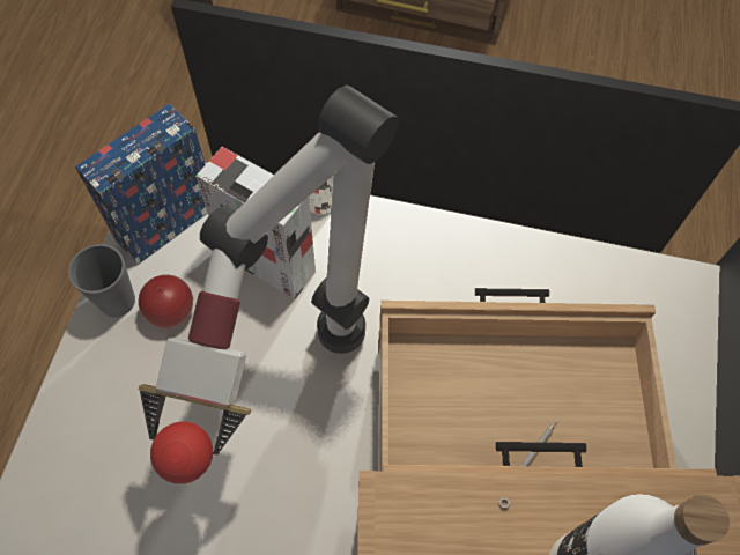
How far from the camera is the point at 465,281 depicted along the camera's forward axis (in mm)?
1238

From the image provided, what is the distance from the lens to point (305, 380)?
1159 mm

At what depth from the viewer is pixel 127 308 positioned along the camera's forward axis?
119.1 centimetres

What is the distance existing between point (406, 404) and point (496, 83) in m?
0.612

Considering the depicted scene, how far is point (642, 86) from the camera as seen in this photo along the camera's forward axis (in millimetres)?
1292

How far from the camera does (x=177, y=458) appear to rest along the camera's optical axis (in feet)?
2.924

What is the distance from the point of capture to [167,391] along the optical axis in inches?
35.83

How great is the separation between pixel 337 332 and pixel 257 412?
0.164m

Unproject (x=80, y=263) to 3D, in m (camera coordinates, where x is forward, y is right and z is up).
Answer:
(1.134, -0.420, 0.021)

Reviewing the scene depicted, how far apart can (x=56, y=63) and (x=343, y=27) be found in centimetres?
91.7

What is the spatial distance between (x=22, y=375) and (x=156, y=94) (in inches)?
37.07

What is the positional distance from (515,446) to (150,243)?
0.659m

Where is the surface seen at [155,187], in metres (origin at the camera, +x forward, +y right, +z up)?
(1.136, -0.312, 0.130)

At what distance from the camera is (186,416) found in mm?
1131

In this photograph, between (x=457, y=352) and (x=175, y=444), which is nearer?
(x=175, y=444)

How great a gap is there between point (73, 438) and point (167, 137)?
1.473 ft

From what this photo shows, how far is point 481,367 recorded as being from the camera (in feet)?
3.475

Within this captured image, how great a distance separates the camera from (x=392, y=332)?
1.076 metres

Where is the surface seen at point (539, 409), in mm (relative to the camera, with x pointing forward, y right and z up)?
(1033, 224, -175)

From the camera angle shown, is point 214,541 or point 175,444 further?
point 214,541
